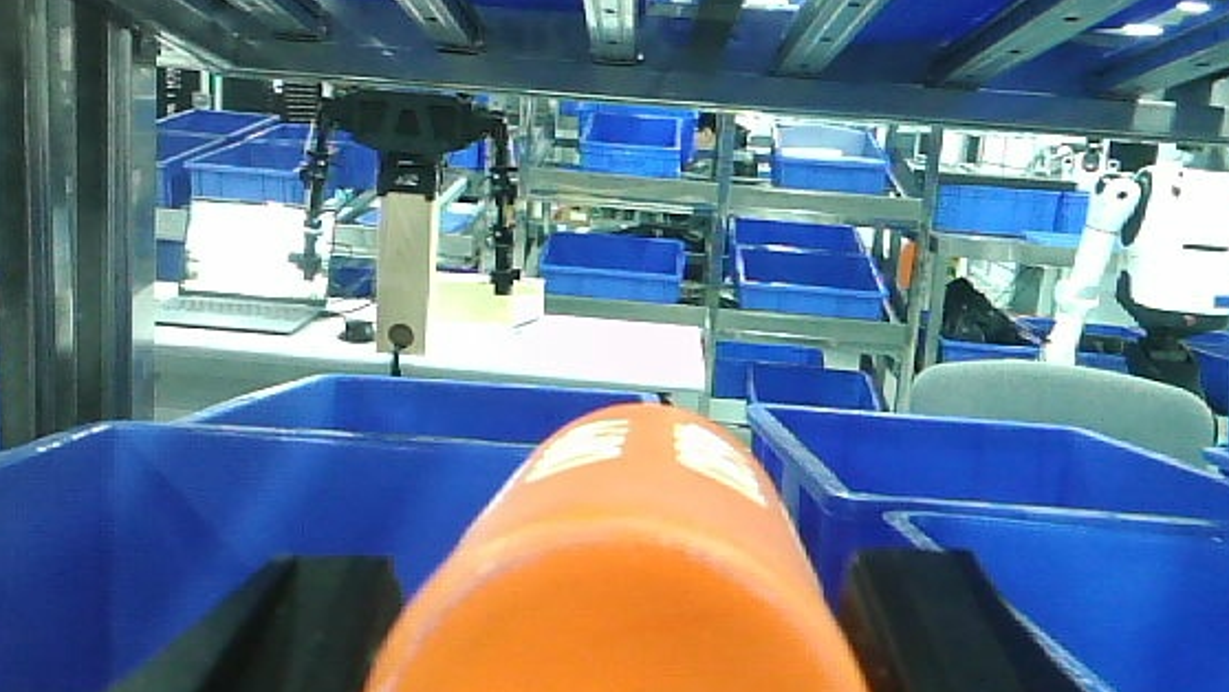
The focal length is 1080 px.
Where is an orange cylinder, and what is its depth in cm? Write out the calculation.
Location: (628, 668)
Endpoints: (382, 646), (849, 646)
Size in the image = 849 − 382 = 467 px
Real size ≈ 4.2 cm
Distance from the camera = focal length × real size ÷ size in the image = 1080 × 4.2 ÷ 467 = 9.7 cm
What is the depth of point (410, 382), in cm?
106.5
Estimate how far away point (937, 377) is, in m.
1.614
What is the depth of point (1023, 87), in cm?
97.0
